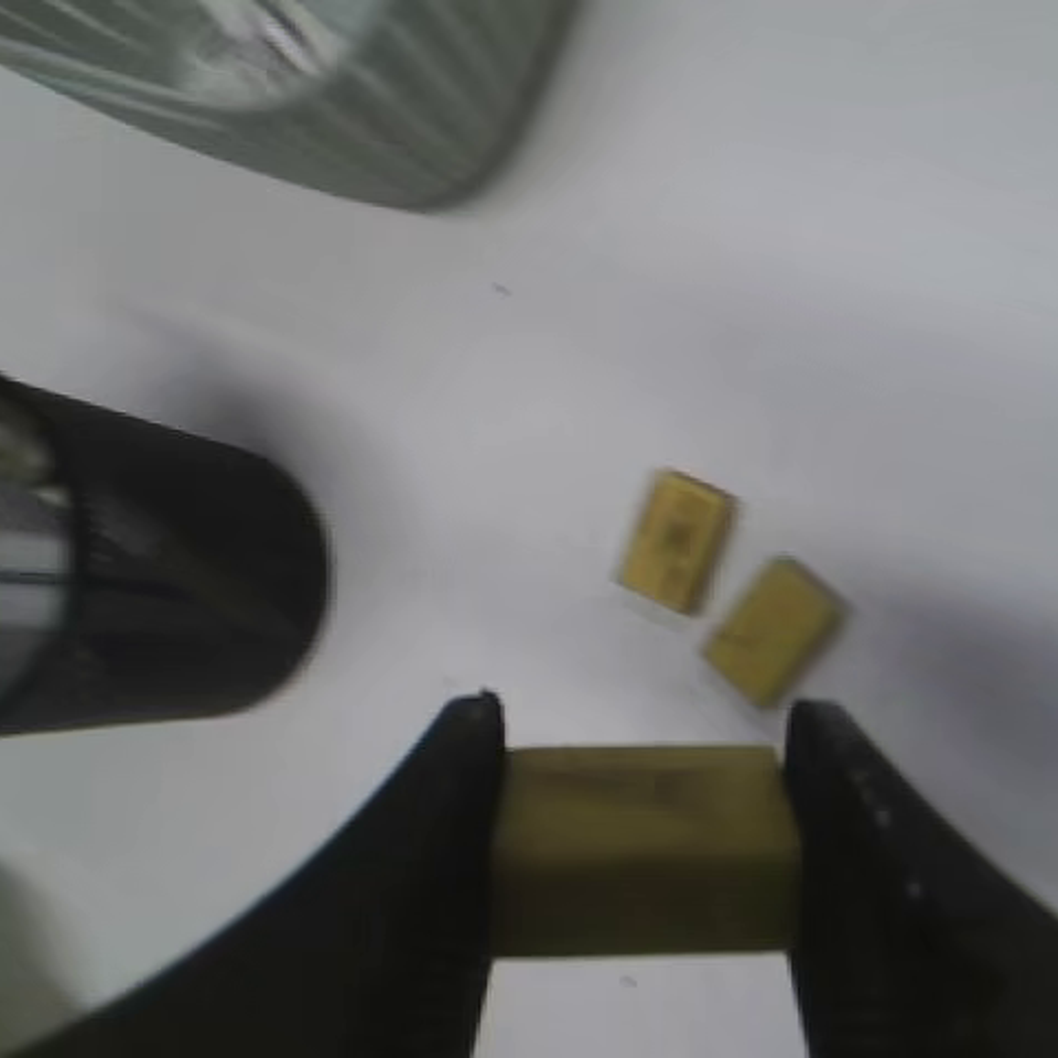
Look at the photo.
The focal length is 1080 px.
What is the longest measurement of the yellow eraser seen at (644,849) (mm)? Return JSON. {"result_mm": 28}
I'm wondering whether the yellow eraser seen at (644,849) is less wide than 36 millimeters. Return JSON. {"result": true}
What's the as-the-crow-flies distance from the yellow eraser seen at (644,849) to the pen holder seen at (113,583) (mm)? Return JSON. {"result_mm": 169}
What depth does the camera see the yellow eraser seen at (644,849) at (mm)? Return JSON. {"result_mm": 101}
